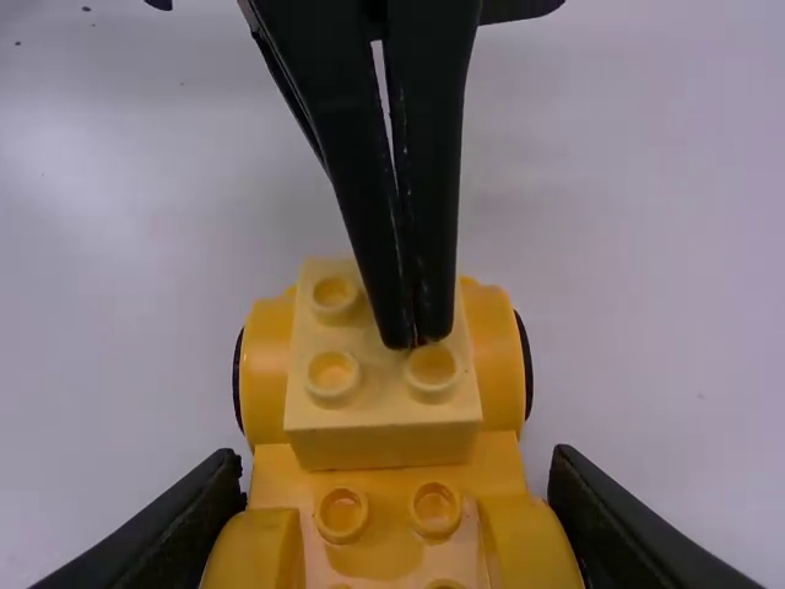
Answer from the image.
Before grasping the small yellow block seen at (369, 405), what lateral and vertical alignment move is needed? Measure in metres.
0.005 metres left, 0.023 metres up

